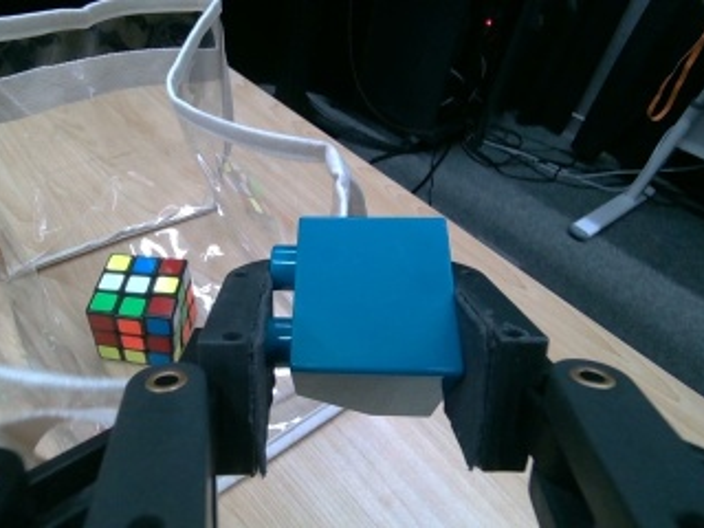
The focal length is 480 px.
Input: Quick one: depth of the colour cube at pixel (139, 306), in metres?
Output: 0.30 metres
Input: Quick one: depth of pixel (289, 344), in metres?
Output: 0.09 metres
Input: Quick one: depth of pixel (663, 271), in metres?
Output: 1.62 metres
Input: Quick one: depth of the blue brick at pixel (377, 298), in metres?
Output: 0.09 metres
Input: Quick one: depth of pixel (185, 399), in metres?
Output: 0.06 metres
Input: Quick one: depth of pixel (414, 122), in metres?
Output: 1.79 metres
